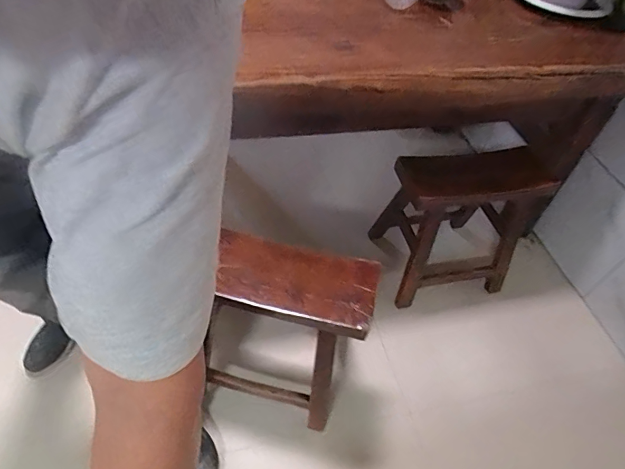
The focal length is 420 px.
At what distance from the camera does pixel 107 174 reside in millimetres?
192

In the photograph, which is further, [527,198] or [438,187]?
[527,198]

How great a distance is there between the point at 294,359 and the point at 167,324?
1.05 meters

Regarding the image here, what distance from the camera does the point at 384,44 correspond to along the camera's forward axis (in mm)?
1015

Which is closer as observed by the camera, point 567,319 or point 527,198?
point 527,198

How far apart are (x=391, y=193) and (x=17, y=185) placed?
1.39m

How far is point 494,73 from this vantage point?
936 millimetres

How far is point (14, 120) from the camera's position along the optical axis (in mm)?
177

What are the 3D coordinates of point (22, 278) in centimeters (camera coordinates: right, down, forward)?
(-37.9, 5.7, 54.3)

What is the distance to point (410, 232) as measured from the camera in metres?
1.40

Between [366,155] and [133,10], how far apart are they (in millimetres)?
1615

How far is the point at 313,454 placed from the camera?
4.040 ft

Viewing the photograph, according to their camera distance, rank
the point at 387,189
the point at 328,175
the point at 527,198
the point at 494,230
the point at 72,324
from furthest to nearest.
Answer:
the point at 328,175 > the point at 387,189 > the point at 494,230 > the point at 527,198 > the point at 72,324

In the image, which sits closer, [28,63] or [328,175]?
[28,63]

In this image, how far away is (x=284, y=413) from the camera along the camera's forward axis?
1.30 meters

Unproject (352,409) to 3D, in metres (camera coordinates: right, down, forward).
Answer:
(0.127, 0.551, 1.311)

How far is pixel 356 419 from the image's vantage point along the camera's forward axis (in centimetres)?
129.5

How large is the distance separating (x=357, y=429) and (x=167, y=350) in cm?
116.7

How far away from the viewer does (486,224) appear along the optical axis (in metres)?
1.49

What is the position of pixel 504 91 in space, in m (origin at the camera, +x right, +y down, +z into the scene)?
(0.431, -0.321, 0.933)

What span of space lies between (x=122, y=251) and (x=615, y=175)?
156.8cm

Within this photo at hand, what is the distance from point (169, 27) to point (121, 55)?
0.02m

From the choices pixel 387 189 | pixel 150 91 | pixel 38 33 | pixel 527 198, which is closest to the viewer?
pixel 38 33
